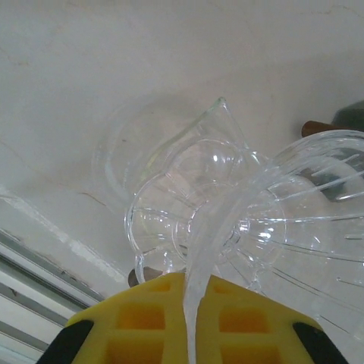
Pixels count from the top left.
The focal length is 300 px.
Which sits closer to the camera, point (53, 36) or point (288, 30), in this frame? point (53, 36)
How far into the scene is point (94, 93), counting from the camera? 23.8 cm
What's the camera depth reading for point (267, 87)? 28.4 cm
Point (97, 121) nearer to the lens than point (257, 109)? yes
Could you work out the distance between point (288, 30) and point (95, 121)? 19.6 cm
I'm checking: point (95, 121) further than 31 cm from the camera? no
